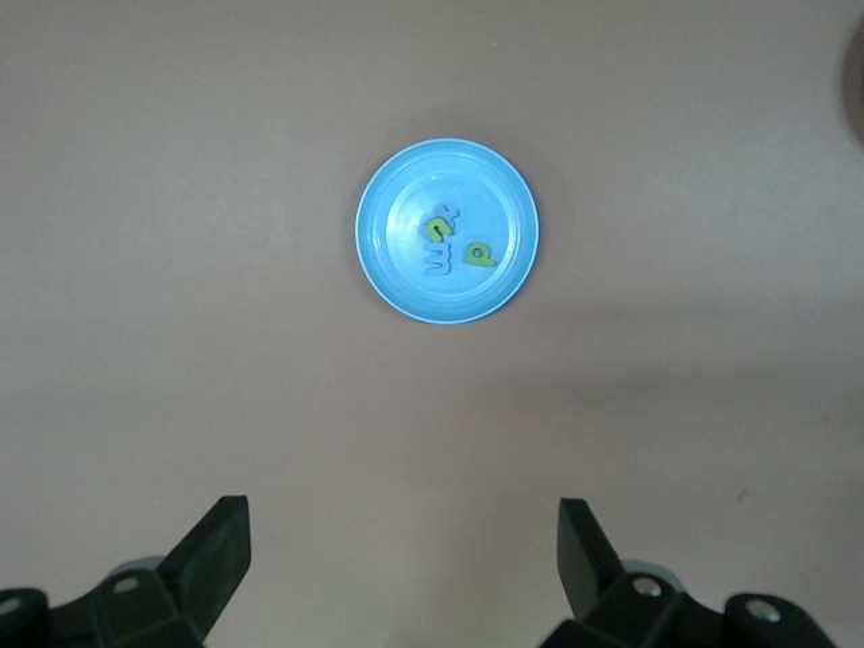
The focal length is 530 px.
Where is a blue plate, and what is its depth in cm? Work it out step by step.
Position in the image: (405, 263)
Edge pixels: (355, 231), (539, 231)
Size in pixels = 539 - 355 = 184 px
Actual size ≈ 20.0 cm
Distance from the camera = focal length * actual size / size in pixels = 530 * 20.0 / 184 = 57.6 cm
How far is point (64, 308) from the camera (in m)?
0.61
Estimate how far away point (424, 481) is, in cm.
63.7
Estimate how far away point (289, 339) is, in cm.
61.4
